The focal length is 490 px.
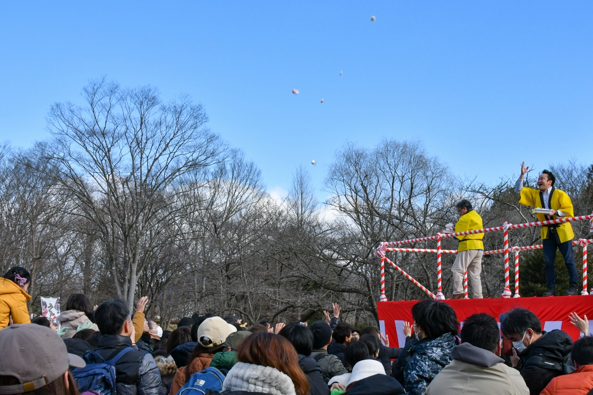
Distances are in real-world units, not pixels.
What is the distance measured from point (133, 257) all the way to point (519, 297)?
66.0 ft

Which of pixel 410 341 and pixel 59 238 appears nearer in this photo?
pixel 410 341

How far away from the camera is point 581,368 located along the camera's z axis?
3.26 metres

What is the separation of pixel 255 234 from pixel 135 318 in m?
24.0

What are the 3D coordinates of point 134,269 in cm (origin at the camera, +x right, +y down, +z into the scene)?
(-801, 354, 2428)

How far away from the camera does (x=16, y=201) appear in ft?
91.6

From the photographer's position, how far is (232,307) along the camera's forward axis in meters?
24.2

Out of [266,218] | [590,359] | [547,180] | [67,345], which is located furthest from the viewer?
[266,218]

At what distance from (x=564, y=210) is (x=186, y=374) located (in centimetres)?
666

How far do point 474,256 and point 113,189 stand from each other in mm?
18567

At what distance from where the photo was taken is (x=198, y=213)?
32531 millimetres

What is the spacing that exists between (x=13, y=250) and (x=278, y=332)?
26.8 meters

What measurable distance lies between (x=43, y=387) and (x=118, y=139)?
23.3 metres

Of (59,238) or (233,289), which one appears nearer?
(233,289)

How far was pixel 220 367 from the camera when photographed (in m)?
3.58

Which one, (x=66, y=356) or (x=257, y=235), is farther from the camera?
(x=257, y=235)

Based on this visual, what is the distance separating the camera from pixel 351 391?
3035 mm

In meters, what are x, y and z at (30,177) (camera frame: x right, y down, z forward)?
(-14.93, -1.12, 27.66)

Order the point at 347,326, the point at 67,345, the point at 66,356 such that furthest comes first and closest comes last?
the point at 347,326 → the point at 67,345 → the point at 66,356

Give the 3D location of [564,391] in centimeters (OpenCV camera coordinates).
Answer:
(174, 126, 320)

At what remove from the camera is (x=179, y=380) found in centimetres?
383

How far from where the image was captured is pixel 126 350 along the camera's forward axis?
354 cm

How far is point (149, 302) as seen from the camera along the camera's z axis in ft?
96.8
